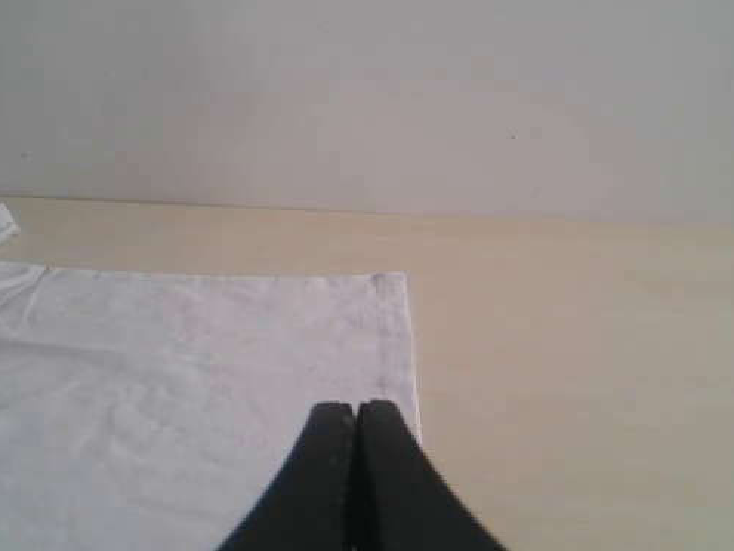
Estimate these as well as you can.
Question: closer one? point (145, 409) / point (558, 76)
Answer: point (145, 409)

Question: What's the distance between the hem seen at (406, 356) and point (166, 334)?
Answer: 0.167 metres

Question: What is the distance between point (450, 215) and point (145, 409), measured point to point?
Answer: 0.358 metres

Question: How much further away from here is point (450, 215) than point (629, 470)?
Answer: 0.282 metres

